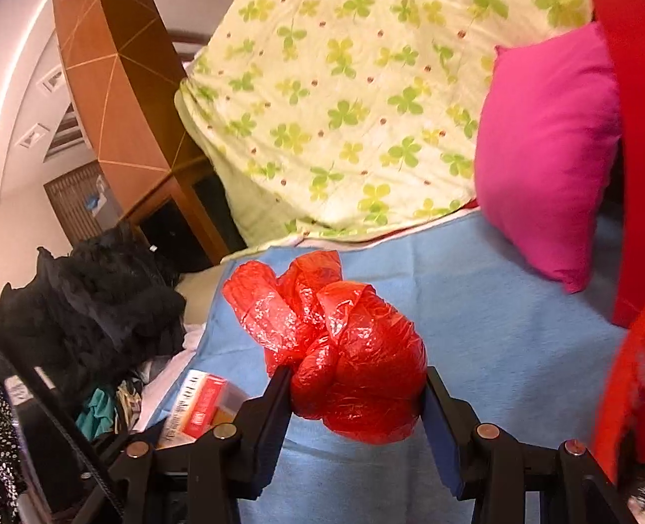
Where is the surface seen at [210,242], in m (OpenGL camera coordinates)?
(-0.406, 0.077, -1.065)

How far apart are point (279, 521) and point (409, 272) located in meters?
0.431

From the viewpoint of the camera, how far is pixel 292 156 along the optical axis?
954 millimetres

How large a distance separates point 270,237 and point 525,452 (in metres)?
1.136

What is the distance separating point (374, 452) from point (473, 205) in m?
0.667

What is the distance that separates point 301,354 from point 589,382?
28.6 centimetres

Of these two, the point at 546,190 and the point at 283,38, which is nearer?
the point at 546,190

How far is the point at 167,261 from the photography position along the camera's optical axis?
1022 mm

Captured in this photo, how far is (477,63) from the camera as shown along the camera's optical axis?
0.535 m

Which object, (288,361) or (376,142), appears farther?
(376,142)

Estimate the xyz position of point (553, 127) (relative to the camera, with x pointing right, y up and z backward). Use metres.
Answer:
(0.270, 0.172, -0.266)

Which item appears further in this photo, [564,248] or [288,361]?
[564,248]

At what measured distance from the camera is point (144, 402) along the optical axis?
58.5 cm

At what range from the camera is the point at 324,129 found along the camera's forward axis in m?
0.916

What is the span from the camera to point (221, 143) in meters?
0.970

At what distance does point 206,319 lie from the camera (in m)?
0.795

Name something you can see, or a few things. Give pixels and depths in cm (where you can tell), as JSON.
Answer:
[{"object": "box", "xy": [200, 406], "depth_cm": 20.8}, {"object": "wooden cabinet", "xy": [113, 104]}, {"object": "crumpled red plastic bag", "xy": [342, 338], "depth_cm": 9.0}]

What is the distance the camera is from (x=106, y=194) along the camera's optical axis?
3.638 meters
